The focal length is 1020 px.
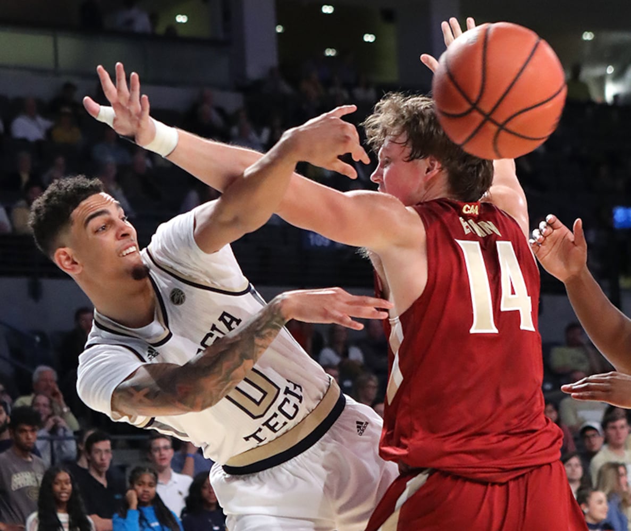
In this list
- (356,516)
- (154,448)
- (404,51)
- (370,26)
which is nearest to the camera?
(356,516)

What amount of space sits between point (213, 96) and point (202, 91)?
632 millimetres

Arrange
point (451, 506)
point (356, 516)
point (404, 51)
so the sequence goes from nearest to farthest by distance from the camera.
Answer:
point (451, 506) < point (356, 516) < point (404, 51)

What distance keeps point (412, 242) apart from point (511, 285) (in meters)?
0.35

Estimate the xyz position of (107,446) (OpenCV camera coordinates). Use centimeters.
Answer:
(-149, 130, 729)

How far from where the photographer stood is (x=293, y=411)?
373cm

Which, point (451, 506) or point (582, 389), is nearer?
point (451, 506)

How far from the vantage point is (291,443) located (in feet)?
12.3

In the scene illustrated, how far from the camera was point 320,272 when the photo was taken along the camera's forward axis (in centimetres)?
1162

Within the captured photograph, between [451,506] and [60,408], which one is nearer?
[451,506]

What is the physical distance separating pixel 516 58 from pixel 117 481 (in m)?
5.24

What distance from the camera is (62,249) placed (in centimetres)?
392

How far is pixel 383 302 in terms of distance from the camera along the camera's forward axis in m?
3.03

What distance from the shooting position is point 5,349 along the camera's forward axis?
9.66m

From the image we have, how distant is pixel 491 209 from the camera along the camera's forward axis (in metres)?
3.39

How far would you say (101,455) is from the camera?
7250 mm

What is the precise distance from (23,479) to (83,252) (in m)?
3.48

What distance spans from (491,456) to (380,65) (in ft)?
59.4

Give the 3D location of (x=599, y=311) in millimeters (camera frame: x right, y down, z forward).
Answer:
(1153, 186, 4121)

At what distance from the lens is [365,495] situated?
3.69 m

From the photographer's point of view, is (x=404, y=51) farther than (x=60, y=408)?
Yes

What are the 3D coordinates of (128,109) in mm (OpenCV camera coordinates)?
(-593, -496, 3223)

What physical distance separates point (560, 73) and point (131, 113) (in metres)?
1.35
